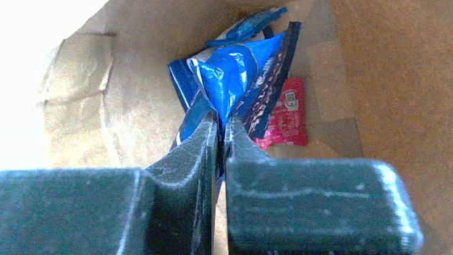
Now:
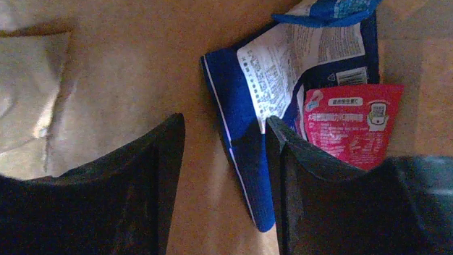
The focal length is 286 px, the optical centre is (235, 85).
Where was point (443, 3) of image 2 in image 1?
[309, 24]
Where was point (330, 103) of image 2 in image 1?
hidden
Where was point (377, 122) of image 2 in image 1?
[291, 104]
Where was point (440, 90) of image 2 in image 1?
[324, 76]
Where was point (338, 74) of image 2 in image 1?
hidden
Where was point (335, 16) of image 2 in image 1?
[239, 35]
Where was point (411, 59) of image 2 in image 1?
[302, 61]
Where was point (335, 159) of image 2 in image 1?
on the gripper
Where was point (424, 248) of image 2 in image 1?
on the gripper
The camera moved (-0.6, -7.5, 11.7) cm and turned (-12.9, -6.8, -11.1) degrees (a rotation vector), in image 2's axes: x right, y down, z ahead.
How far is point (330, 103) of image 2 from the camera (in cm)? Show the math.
In image 1: hidden, so can't triangulate
Depth ≈ 25.7 cm
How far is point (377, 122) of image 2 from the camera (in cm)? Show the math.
In image 1: (291, 104)
Lens distortion: small
Without the rotation = (291, 104) rotated by (12.9, 6.8, 11.1) degrees = (329, 53)
Disparity in y = 53 − 122 = -69 px
Pixels from centre = 53 − 85 = -32 px
Depth = (focal length × move down − pixels from centre × move ahead) ÷ disparity = (286 × (-7.5) − (-32) × 11.7) ÷ (-69) = (-2145 − (-374.4)) ÷ (-69) = -1770.6 ÷ (-69) = 25.7 cm
